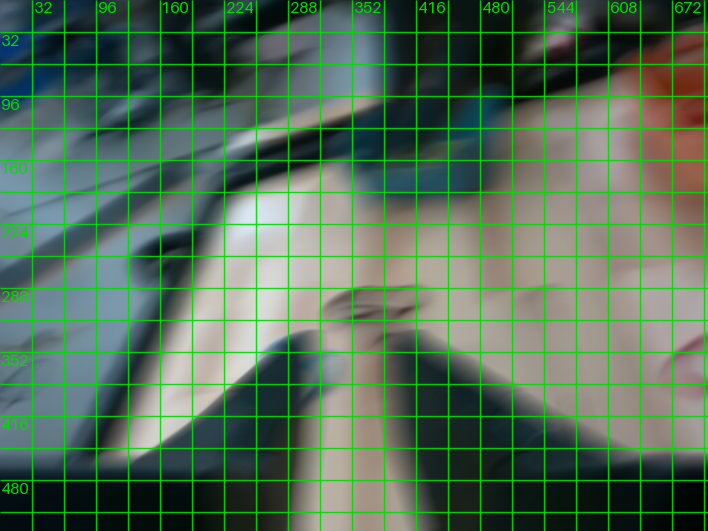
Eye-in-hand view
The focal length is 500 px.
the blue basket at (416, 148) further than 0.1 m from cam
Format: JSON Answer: {"estimate": true}
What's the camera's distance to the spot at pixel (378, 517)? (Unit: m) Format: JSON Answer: {"estimate_m": 0.29}
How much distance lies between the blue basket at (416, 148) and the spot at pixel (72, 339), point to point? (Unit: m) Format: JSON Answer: {"estimate_m": 2.35}
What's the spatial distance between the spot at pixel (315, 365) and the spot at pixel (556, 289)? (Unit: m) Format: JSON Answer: {"estimate_m": 0.19}
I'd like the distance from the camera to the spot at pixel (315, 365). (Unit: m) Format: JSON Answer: {"estimate_m": 0.40}
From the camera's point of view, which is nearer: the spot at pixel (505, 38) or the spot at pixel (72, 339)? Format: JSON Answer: {"estimate": "spot at pixel (505, 38)"}
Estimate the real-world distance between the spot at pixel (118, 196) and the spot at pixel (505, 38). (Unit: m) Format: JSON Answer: {"estimate_m": 3.45}
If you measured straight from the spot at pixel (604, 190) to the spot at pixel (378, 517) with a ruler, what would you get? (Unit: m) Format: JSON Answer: {"estimate_m": 0.31}
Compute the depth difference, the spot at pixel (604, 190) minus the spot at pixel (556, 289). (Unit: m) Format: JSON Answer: {"estimate_m": 0.06}
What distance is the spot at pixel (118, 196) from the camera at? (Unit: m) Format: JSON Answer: {"estimate_m": 3.24}
